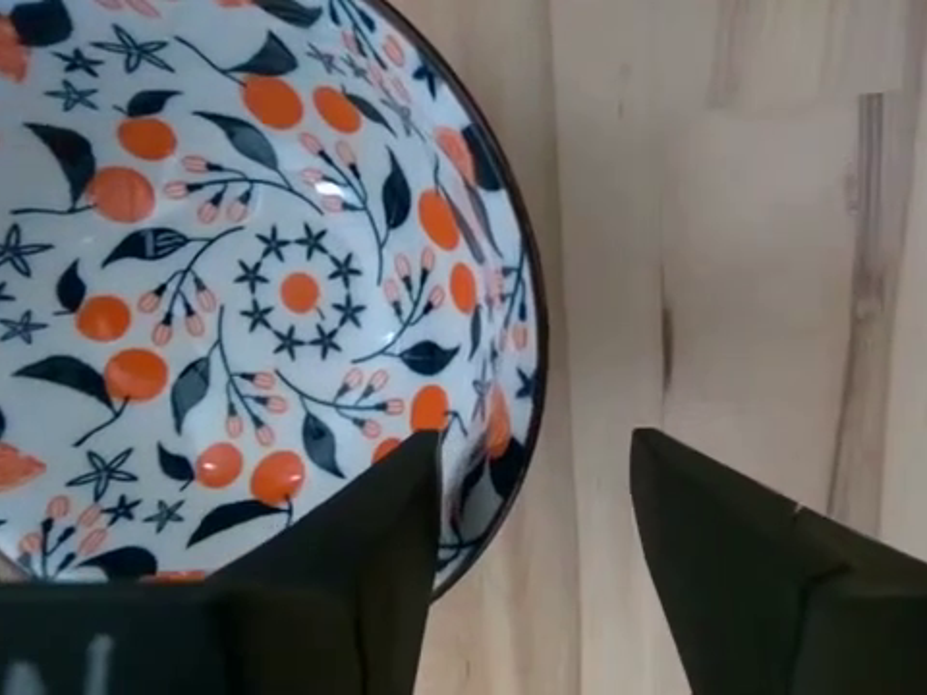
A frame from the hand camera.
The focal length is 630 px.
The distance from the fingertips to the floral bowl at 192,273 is 0.09 m.
